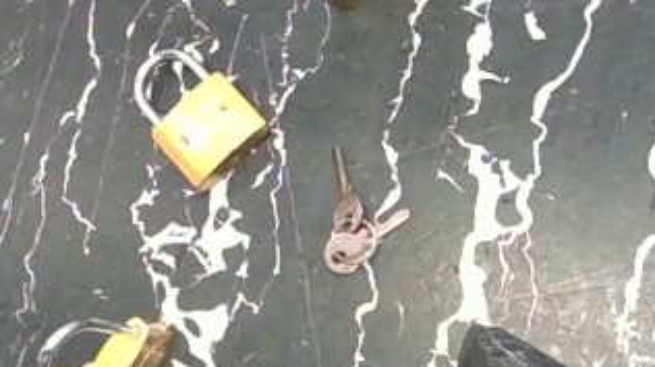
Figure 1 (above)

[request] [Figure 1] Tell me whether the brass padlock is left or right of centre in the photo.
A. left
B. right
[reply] A. left
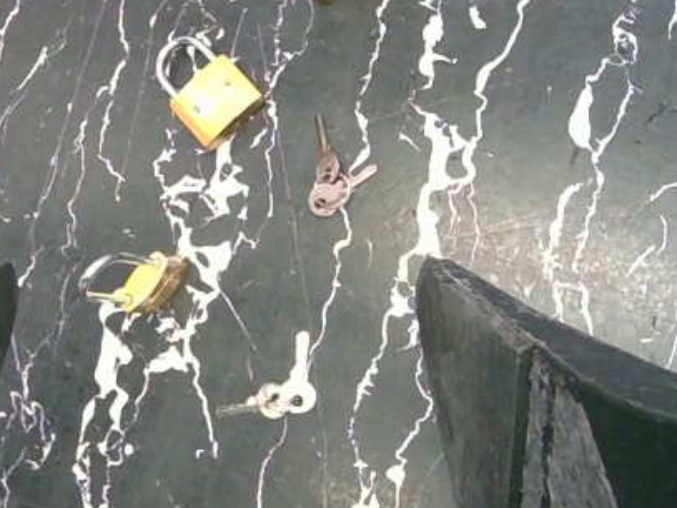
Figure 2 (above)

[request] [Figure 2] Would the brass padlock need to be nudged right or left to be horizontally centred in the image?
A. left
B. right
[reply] B. right
